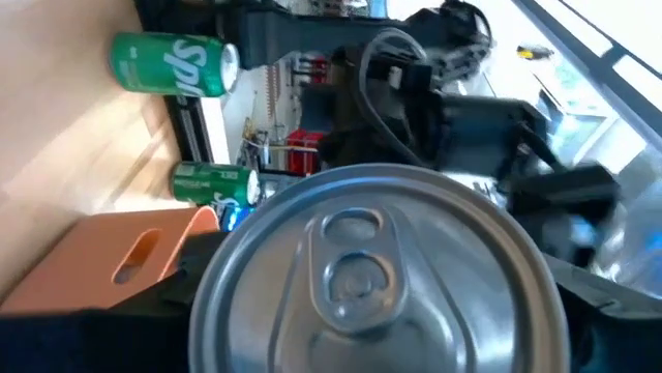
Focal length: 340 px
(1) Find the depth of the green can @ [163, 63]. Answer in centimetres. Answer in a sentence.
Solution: The green can @ [163, 63] is at a depth of 35.2 cm.
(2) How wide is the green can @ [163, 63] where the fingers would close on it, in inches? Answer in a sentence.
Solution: The estimated width of the green can @ [163, 63] is 2.5 in.
